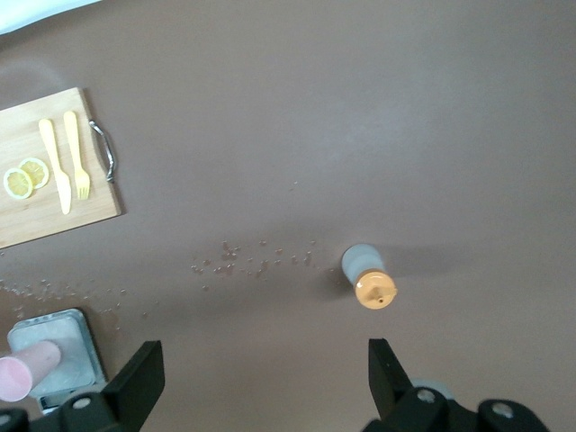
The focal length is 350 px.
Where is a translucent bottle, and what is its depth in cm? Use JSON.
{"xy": [363, 263], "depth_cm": 53.9}
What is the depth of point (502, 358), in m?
0.634
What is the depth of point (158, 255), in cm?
66.1
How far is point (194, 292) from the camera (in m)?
0.664
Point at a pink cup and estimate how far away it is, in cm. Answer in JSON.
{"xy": [24, 368], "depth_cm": 57.0}
